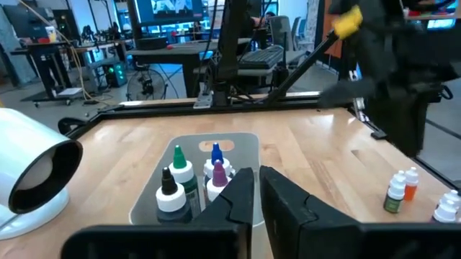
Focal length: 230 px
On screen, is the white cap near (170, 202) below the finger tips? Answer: yes
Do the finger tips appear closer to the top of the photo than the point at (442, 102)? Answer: no
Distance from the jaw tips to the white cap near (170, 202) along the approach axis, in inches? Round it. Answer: 3in
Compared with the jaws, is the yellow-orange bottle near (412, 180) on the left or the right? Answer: right
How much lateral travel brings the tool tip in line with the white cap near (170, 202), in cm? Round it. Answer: left 7cm
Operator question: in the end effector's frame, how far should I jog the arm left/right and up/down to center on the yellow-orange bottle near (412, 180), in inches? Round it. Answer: right 9in and down 5in
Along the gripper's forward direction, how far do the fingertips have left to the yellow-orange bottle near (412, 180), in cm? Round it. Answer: 18cm
